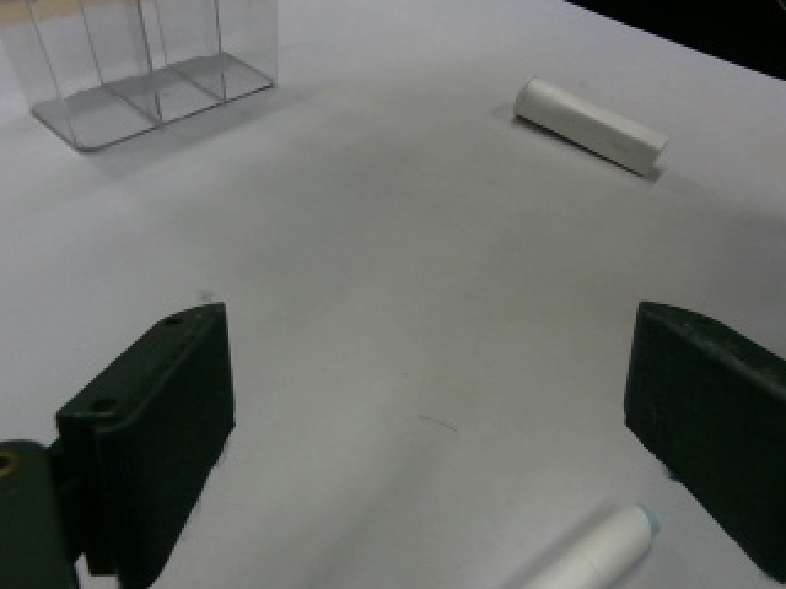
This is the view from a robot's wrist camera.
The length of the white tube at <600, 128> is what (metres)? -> approximately 0.09 m
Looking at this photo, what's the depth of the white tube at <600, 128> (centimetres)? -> approximately 31 cm
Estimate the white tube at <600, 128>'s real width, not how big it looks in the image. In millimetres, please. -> approximately 24 mm
